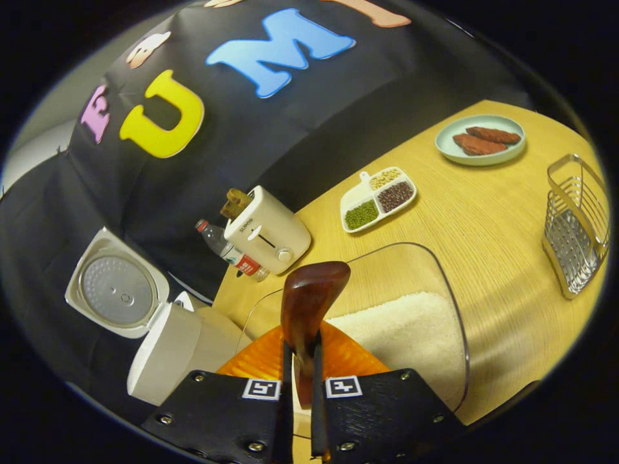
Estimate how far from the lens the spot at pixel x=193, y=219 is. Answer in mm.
668
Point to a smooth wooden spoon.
x=309, y=302
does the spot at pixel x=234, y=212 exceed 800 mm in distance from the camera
no
